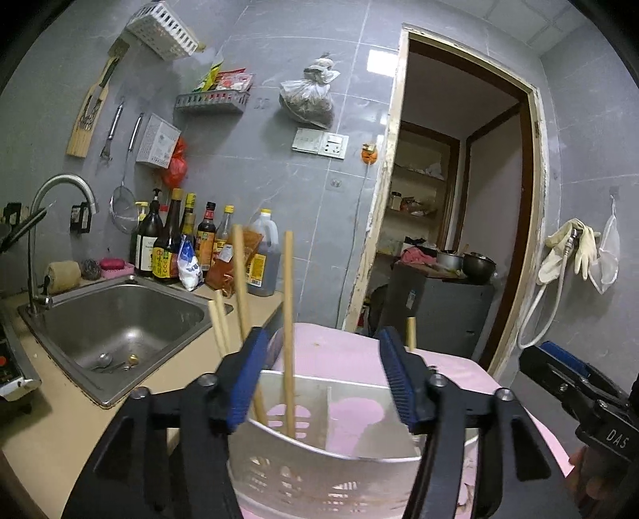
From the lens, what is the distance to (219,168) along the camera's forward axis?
2.468 ft

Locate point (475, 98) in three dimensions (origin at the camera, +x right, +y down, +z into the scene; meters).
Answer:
(1.091, -1.206, 1.146)

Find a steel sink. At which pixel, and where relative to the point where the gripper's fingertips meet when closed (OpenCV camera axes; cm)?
(119, 319), offset (-53.2, 9.8, 34.7)

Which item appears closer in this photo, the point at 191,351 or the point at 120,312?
the point at 191,351

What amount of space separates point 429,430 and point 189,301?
1.965 ft

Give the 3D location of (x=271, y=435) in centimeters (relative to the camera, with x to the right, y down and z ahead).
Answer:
(-2.6, 8.6, 10.5)

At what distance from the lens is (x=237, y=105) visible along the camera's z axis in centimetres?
64.7

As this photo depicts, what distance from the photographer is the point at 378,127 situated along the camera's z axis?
70.7cm

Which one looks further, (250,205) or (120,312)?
(250,205)

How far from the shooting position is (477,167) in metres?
1.519

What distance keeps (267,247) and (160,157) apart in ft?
1.523

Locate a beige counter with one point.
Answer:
[59,419]

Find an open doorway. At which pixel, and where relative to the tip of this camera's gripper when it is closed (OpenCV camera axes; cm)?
[459,200], offset (118.0, -62.5, 165.4)

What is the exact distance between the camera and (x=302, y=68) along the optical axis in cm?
67.9

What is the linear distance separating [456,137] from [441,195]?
0.601 metres

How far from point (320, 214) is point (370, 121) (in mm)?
372

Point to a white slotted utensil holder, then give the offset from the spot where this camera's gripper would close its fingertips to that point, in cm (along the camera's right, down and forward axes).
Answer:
(320, 467), offset (0.0, 7.2, -3.0)

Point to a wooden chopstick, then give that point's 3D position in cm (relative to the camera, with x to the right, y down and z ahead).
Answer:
(288, 319), at (-2.3, 3.6, 17.1)

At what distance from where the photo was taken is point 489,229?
131.0 centimetres

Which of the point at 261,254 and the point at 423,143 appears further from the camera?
the point at 423,143

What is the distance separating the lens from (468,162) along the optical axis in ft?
5.487

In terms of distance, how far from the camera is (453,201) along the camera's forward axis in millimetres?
1848
